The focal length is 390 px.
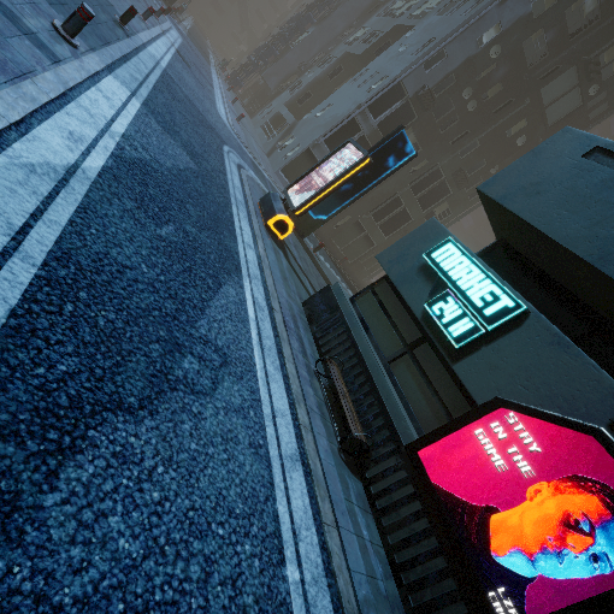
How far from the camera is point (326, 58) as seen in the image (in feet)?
100

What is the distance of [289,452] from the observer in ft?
15.0

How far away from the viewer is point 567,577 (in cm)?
416

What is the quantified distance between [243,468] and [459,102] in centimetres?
2665

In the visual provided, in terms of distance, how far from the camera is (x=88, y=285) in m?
3.17

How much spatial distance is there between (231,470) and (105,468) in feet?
4.26

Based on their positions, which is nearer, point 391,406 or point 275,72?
point 391,406

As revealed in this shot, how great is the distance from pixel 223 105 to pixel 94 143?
1870 cm

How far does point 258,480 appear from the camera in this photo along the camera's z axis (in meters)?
3.71

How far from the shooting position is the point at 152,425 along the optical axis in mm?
2925

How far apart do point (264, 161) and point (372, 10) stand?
21.4 meters

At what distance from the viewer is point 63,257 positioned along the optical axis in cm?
309

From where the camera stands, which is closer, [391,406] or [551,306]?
[391,406]

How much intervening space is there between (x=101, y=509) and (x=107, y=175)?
386 centimetres

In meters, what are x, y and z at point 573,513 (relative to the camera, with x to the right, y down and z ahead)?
(2.87, 2.22, 4.40)

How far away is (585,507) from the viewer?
14.4 ft

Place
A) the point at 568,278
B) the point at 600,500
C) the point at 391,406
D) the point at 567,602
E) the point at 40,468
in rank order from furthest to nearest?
the point at 568,278 → the point at 391,406 → the point at 600,500 → the point at 567,602 → the point at 40,468

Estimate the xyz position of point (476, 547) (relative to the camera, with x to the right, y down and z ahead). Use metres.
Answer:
(1.95, 2.78, 4.71)

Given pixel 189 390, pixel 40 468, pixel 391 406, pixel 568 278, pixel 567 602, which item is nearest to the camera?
pixel 40 468

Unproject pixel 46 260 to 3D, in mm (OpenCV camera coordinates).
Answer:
(-2040, -365, 2909)

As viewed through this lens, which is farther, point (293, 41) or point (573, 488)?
point (293, 41)

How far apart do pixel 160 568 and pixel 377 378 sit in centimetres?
492

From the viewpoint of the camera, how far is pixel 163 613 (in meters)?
2.21
